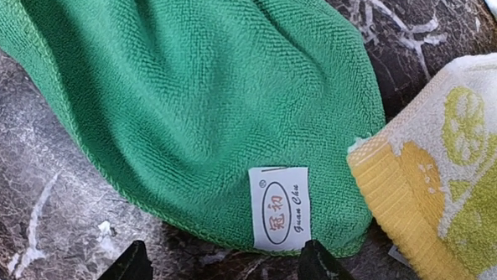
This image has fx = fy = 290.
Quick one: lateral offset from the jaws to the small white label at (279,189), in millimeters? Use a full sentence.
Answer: To line the gripper up with the small white label at (279,189), it needs to move 21 millimeters to the right.
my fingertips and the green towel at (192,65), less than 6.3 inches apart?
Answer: Yep.
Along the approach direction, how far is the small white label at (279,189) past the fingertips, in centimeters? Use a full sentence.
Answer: Along the gripper's pointing direction, the small white label at (279,189) lies ahead of the fingertips by 2.3 centimeters.
